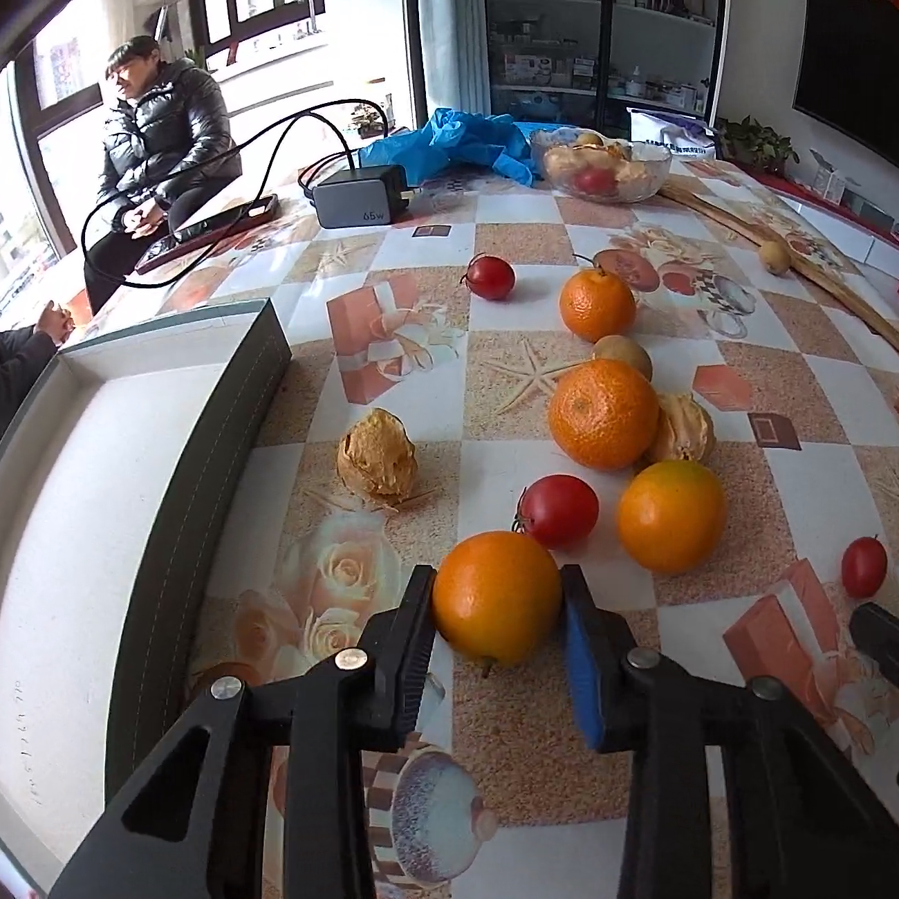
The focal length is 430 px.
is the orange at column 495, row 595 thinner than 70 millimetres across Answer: yep
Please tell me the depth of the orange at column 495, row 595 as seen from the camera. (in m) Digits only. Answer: 0.096
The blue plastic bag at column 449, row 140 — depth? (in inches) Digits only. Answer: 11.1
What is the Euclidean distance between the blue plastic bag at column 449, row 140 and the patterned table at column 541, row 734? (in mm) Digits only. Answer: 405
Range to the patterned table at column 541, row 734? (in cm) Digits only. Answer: 10.2
